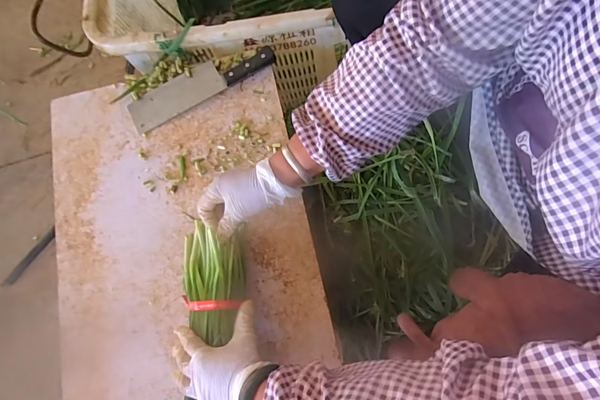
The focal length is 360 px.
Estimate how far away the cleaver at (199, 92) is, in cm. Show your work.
Edge pixels: (132, 121), (270, 48)
True size ~ 27.0 cm
Apparent size = sqrt((270 - 132)**2 + (121 - 48)**2) = 156 px
Depth = focal length * true size / apparent size = 360 * 27.0 / 156 = 62.3 cm
